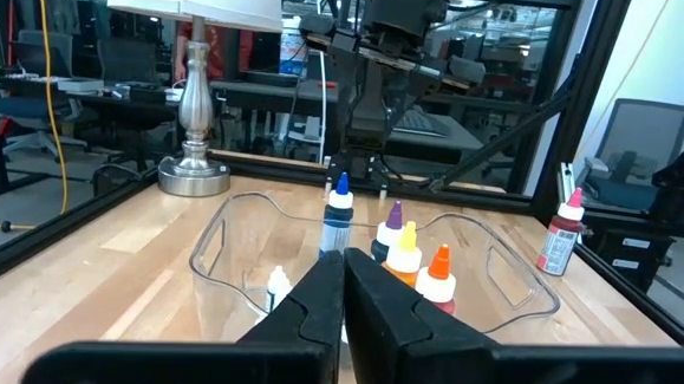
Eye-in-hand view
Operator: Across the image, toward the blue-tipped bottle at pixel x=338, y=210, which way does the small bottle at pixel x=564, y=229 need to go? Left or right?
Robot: left
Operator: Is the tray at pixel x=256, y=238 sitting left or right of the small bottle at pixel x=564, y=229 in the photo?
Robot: left
